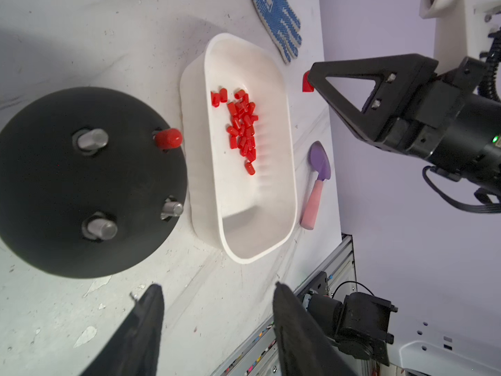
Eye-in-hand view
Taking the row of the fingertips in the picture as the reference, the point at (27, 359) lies below it.
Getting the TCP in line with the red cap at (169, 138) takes 3.0 cm to the left and 4.1 cm up.
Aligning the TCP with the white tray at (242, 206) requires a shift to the right.
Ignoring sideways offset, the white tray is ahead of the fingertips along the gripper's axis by 23.3 cm.
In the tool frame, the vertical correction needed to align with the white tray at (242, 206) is 12.8 cm down.
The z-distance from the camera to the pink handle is 48.1 cm.
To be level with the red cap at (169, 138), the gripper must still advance 6.2 cm.
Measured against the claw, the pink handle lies right.
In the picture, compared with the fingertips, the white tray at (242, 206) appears higher.
